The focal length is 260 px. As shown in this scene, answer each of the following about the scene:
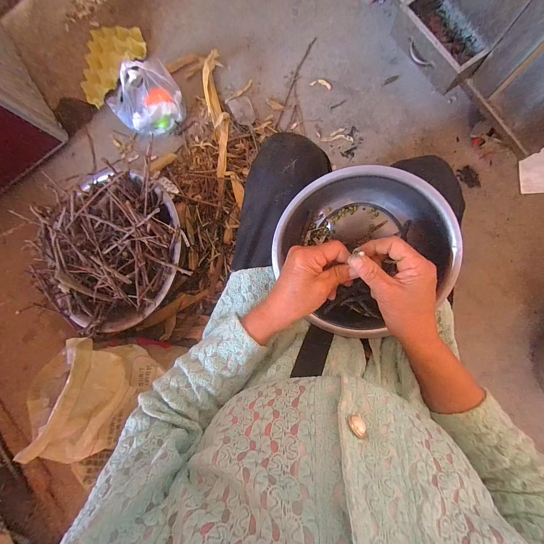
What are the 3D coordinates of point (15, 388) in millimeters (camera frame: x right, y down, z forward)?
(-774, 353, 796)

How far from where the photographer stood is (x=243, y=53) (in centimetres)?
78.8

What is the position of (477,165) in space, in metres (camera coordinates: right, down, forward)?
(0.548, -0.285, 0.705)

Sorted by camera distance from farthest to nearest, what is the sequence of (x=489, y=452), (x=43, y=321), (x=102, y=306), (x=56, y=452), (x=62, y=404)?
1. (x=43, y=321)
2. (x=102, y=306)
3. (x=56, y=452)
4. (x=62, y=404)
5. (x=489, y=452)

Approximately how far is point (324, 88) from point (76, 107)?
2.389ft

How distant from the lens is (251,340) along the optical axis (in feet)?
0.975

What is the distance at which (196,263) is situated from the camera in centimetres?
74.6

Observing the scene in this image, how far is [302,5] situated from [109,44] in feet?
1.891

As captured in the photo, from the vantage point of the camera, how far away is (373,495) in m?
0.170

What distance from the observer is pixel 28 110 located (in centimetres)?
67.7

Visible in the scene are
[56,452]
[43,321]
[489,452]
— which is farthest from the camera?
[43,321]

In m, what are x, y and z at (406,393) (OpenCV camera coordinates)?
(0.149, 0.135, 0.293)

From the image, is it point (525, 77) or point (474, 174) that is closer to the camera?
point (525, 77)

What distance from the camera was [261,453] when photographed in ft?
0.664

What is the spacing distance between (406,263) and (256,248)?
0.180 metres

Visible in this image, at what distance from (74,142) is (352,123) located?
2.692ft

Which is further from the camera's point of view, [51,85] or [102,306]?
[51,85]

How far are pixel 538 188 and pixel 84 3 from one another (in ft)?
4.667

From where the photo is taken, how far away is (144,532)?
172mm

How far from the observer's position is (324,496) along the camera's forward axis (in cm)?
17.3

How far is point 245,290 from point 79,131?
0.814 m

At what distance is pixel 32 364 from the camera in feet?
2.664

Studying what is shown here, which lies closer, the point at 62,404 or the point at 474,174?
the point at 62,404
